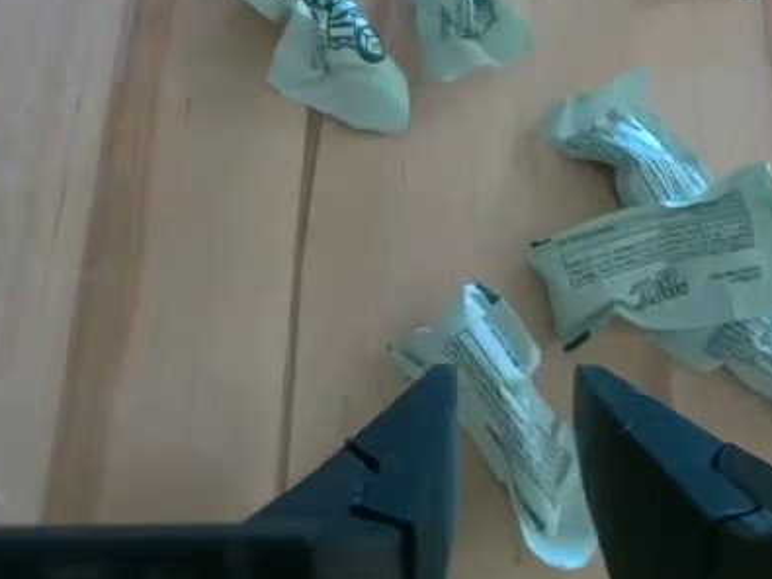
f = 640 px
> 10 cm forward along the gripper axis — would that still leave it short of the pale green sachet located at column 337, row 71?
no
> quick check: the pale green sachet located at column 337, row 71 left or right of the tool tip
That's left.
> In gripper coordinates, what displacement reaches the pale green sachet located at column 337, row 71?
Move 4.0 cm left, 5.2 cm up and 5.2 cm forward.
